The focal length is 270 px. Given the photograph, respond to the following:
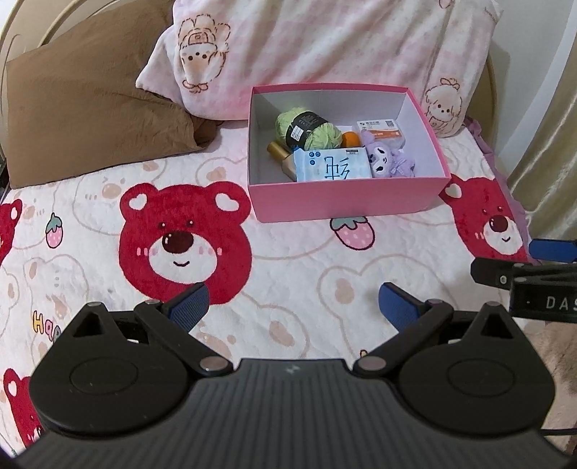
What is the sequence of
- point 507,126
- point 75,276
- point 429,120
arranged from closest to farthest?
point 75,276 → point 429,120 → point 507,126

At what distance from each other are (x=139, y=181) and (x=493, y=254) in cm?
68.3

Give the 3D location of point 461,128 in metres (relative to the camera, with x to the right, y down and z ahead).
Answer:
(0.411, -0.247, 0.539)

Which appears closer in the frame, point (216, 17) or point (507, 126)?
point (216, 17)

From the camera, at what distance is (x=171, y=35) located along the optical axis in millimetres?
346

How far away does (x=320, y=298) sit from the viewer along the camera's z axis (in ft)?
1.232

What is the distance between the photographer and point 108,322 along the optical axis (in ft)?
0.236

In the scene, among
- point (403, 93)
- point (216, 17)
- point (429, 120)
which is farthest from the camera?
point (429, 120)

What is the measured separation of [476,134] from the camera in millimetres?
509

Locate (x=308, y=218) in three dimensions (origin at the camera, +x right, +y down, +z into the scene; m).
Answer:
(0.022, -0.018, 0.422)

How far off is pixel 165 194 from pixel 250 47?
294mm

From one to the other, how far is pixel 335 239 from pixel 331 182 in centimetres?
11.2

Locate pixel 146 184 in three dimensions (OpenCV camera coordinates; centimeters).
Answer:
(-27.7, -8.5, 45.1)

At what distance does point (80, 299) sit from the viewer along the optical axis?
1.139 feet

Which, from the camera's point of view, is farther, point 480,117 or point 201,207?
point 480,117

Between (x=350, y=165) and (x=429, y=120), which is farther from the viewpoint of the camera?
(x=429, y=120)

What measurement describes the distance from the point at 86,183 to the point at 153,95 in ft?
0.815

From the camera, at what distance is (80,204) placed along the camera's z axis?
43.2 cm

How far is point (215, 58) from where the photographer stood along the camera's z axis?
377 millimetres

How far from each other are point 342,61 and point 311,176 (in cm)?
23.2

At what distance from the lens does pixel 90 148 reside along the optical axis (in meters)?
0.435

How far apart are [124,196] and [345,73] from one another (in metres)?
0.473

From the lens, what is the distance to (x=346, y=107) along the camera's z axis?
469 millimetres
